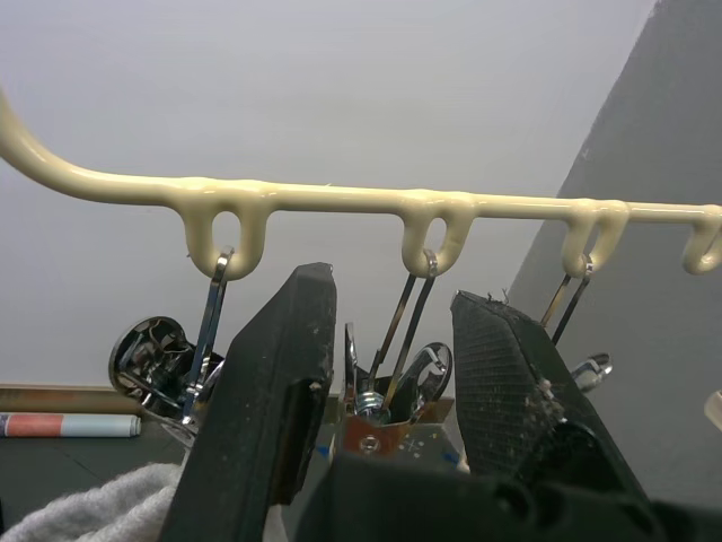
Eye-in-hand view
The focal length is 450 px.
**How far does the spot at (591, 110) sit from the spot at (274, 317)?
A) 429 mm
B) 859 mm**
B

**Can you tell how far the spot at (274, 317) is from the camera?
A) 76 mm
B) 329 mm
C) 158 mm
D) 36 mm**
A

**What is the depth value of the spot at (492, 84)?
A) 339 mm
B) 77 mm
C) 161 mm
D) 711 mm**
D

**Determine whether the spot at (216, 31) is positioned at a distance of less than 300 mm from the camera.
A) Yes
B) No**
B

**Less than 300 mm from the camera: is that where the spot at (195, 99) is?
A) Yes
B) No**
B

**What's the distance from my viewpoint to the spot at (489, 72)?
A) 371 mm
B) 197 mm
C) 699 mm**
C

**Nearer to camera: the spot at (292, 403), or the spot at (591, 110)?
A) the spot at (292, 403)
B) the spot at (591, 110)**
A

